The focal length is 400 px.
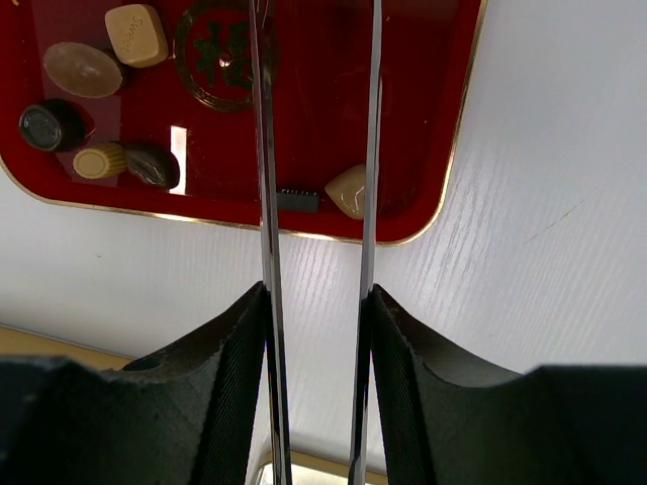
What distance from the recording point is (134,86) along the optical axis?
211 mm

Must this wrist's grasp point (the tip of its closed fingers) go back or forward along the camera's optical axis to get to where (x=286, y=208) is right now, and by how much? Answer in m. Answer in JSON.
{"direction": "forward", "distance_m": 0.069}

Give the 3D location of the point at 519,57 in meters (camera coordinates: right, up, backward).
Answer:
(0.095, 0.090, -0.191)

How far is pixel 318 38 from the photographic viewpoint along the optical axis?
19.5 cm

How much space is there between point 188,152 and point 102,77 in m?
0.054

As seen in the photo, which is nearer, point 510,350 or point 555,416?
point 555,416

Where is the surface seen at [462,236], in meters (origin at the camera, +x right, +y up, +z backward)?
(0.078, 0.003, -0.225)

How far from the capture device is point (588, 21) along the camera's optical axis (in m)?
0.184

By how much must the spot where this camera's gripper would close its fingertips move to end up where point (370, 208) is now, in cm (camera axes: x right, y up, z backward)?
(2.7, 3.6, -6.2)

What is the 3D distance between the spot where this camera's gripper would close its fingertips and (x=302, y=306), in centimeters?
10.5

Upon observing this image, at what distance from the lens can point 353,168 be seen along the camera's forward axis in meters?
0.211

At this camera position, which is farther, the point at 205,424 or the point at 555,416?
the point at 205,424

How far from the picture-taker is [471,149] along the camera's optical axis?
20.8 cm

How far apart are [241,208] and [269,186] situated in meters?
0.021

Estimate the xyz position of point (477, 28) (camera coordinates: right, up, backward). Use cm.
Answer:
(6.9, 9.6, -17.7)

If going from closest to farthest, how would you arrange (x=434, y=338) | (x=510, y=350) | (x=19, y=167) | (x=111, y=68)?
(x=434, y=338)
(x=111, y=68)
(x=19, y=167)
(x=510, y=350)

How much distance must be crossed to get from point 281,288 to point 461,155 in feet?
0.425

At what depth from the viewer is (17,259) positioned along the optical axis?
258 mm

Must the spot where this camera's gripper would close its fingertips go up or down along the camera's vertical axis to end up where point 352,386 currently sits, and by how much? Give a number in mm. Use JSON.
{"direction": "down", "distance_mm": 80}

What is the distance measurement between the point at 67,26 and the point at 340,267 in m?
0.194

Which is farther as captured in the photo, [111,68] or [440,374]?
[111,68]

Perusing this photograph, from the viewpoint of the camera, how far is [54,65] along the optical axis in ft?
0.640

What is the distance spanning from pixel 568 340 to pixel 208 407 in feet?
0.815

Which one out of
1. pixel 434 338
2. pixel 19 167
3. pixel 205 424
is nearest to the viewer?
pixel 205 424

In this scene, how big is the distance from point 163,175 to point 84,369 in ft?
0.646

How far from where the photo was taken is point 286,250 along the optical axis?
23.8 cm

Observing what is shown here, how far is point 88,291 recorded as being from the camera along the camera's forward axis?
262mm
